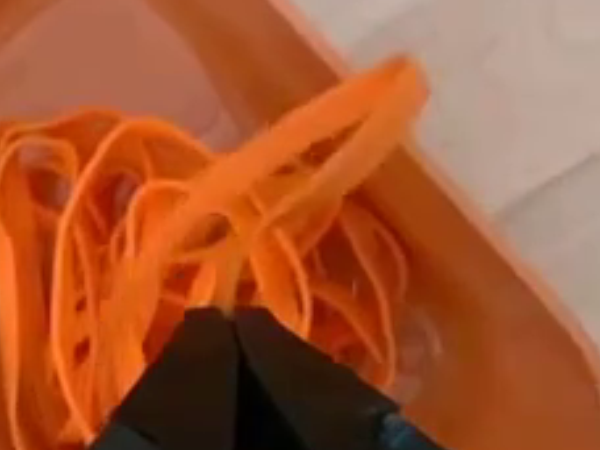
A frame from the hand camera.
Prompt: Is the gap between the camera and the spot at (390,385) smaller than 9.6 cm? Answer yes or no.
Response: no

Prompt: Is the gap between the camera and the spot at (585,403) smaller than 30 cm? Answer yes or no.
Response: yes

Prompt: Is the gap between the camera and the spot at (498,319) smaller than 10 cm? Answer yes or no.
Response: no

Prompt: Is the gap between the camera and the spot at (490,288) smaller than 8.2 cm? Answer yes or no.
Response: no

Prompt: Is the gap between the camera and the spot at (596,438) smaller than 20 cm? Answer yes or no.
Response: yes

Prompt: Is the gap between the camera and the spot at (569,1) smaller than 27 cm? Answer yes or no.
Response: yes

